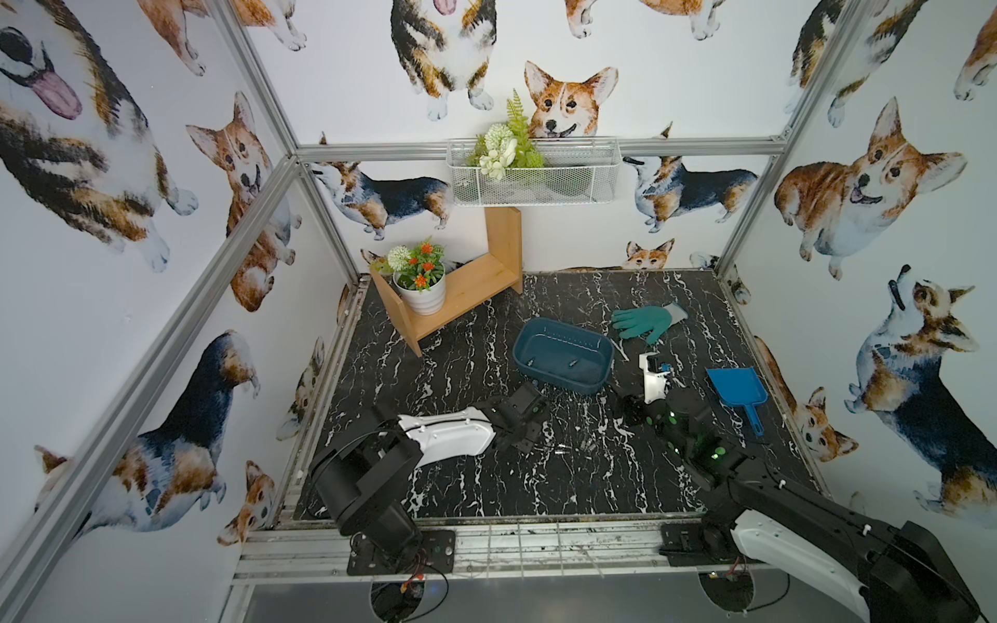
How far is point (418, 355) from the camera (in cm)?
104.7
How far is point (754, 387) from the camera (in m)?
0.98
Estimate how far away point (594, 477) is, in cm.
84.5
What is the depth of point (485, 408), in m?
0.68
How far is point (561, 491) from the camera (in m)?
0.83
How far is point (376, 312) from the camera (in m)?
1.15
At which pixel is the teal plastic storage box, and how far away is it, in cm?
(566, 356), 104.9 cm
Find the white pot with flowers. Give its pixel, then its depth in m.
(419, 274), 0.944 m
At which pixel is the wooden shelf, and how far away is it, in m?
(470, 285), 1.138 m
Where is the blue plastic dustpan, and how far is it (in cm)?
(737, 387), 97.8 cm
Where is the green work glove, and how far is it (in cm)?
(632, 323), 109.8 cm
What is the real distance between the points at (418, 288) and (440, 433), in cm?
49.0
